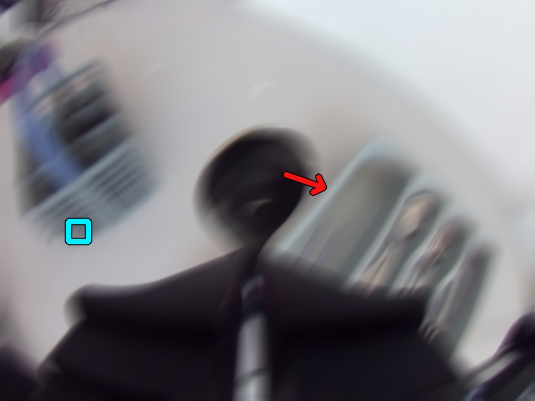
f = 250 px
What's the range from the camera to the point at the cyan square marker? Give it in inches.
10.1 inches
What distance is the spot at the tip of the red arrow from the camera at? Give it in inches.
14.0 inches
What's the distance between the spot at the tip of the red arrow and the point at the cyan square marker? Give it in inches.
13.4 inches
